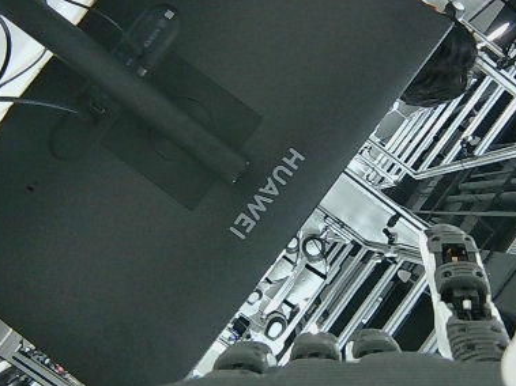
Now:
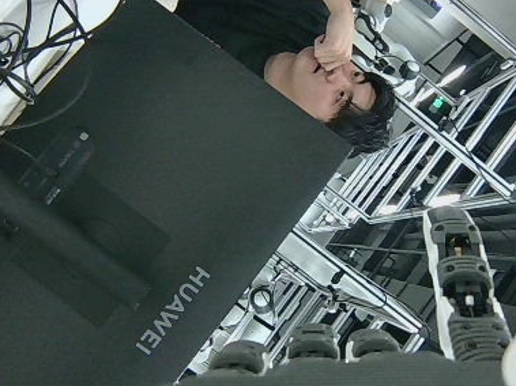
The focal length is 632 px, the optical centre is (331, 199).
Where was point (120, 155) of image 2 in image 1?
[208, 33]
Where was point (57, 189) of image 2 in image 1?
[144, 69]
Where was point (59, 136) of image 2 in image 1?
[144, 13]
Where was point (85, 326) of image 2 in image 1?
[177, 211]
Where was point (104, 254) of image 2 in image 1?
[200, 127]
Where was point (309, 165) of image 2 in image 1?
[408, 42]
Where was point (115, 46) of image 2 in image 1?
out of view
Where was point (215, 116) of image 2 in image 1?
out of view
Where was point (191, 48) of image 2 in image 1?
out of view
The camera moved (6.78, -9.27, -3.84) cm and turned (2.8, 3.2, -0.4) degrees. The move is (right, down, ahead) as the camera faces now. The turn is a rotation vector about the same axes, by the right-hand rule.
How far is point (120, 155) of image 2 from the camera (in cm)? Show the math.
In image 1: (208, 33)
Lens distortion: small
Corrected for the turn = (208, 33) rotated by (-2.8, -3.2, 0.4) degrees = (174, 63)
Parallax in y = 63 − 155 = -92 px
Pixels from centre = 63 − 199 = -136 px
Depth = (focal length × move down − pixels from centre × move ahead) / parallax = (632 × (-9.27) − (-136) × (-3.84)) / (-92) = (-5858.64 − 522.24) / (-92) = -6380.88 / (-92) = 69.4 cm
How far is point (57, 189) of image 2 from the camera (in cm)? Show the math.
In image 1: (144, 69)
Lens distortion: small
Corrected for the turn = (144, 69) rotated by (-2.8, -3.2, 0.4) degrees = (108, 97)
Parallax in y = 97 − 189 = -92 px
Pixels from centre = 97 − 199 = -102 px
Depth = (focal length × move down − pixels from centre × move ahead) / parallax = (632 × (-9.27) − (-102) × (-3.84)) / (-92) = (-5858.64 − 391.68) / (-92) = -6250.32 / (-92) = 67.9 cm
